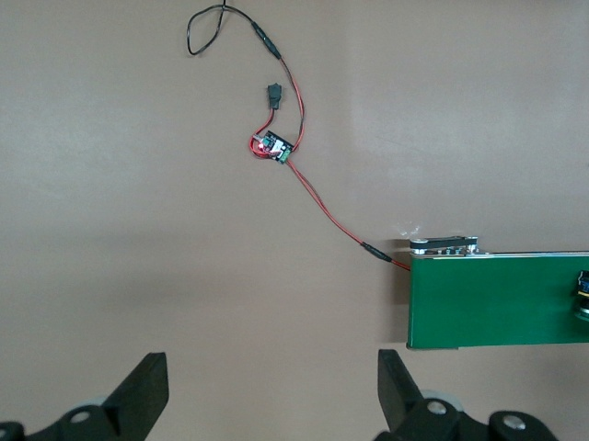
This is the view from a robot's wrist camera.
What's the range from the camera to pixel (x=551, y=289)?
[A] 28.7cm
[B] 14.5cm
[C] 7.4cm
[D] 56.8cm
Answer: D
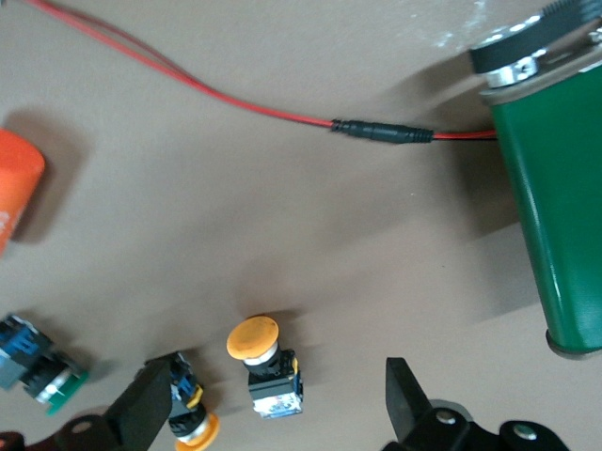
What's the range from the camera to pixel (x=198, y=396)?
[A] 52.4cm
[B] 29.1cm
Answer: B
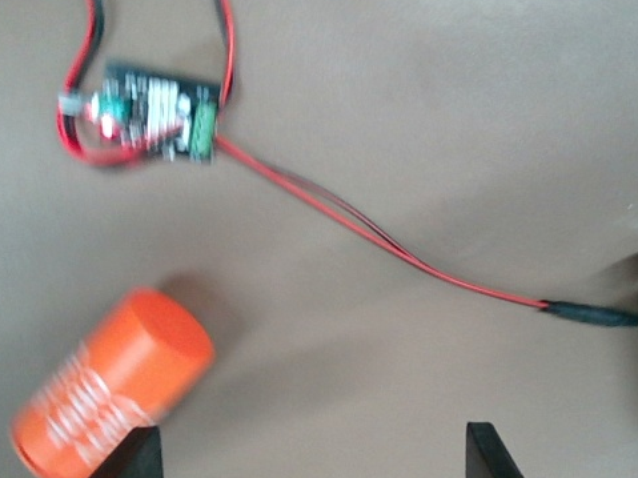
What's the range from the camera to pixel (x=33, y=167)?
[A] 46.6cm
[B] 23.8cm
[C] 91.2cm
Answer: B
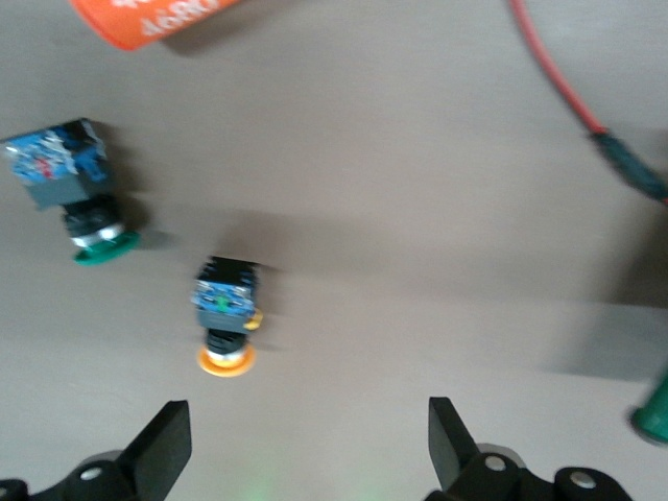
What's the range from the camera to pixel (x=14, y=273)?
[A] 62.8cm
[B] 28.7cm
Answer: B
